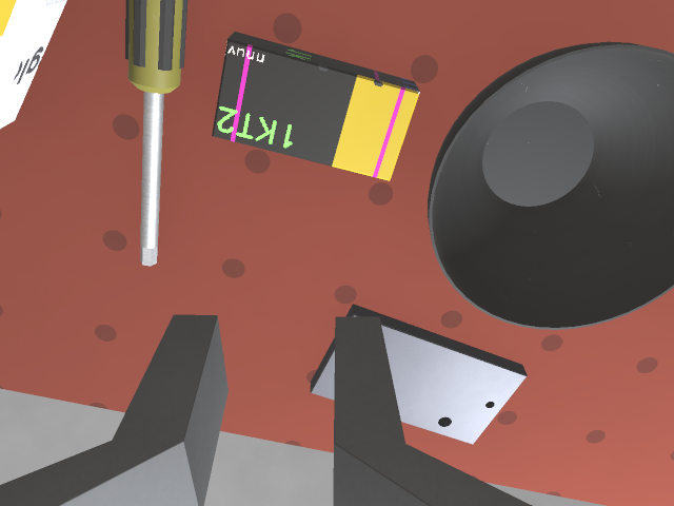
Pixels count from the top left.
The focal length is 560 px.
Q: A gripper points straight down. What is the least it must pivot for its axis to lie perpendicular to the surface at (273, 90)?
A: 0°
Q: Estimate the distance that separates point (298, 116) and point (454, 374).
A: 16.2cm
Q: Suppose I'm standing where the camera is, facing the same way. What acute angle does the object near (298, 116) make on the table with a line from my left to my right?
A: 15°
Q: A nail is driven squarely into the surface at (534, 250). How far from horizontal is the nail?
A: 41°
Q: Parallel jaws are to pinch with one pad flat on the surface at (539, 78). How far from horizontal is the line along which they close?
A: 42°
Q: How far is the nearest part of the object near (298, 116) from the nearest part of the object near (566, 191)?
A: 1.8cm
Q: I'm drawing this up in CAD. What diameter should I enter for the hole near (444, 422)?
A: 0.8cm
